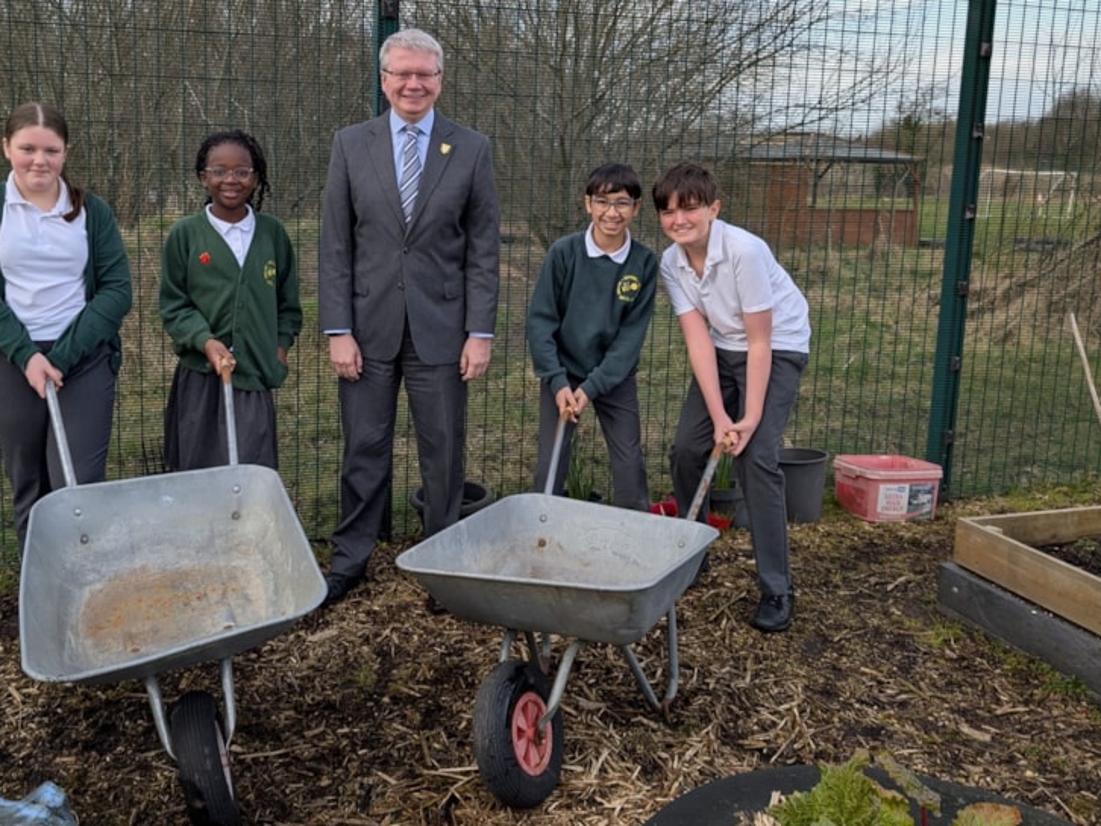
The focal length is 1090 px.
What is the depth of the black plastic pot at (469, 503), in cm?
443.4
